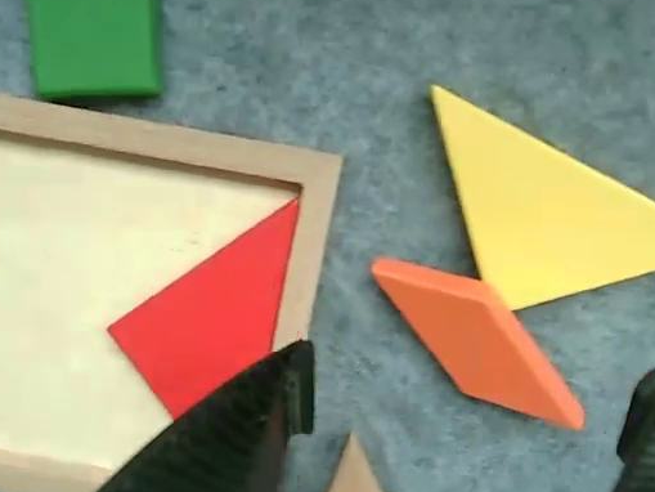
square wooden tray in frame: yes
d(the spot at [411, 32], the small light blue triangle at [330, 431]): not in the image
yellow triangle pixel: [543, 210]
